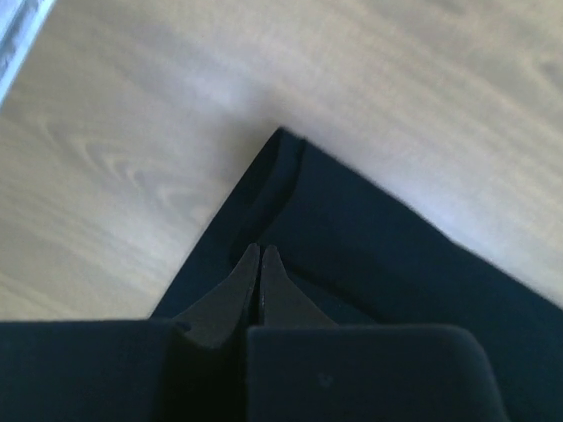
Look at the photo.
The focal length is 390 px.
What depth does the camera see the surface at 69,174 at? 20.8 cm
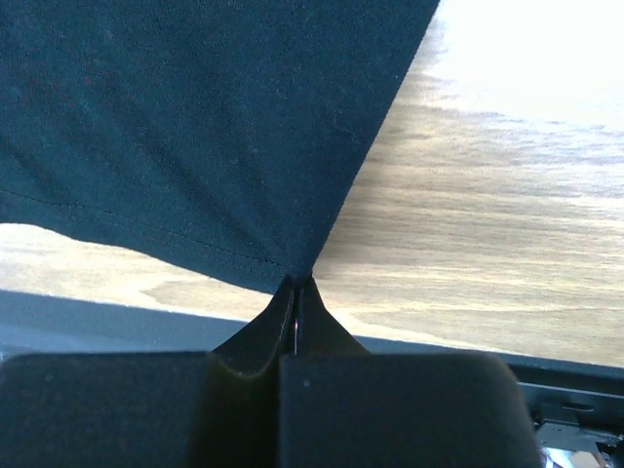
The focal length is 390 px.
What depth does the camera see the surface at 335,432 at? 3.0 cm
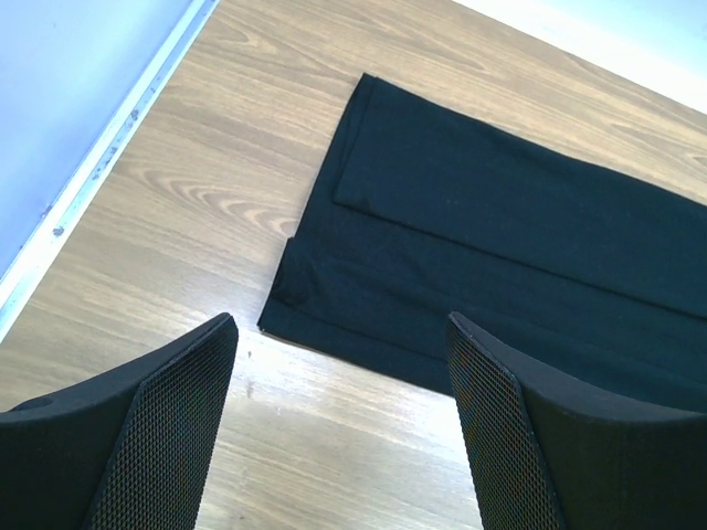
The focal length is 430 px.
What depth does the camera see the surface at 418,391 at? 34.1 cm
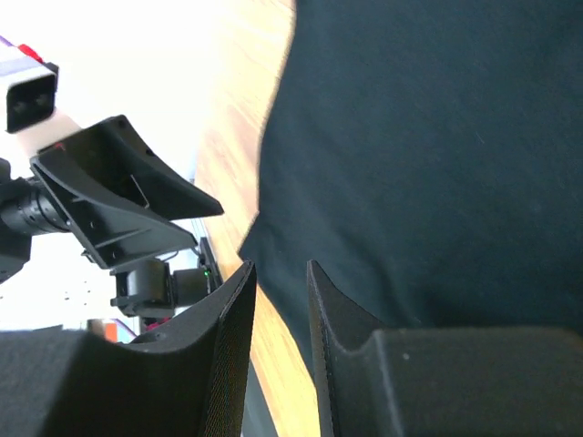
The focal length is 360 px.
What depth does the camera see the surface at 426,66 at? 16.2 cm
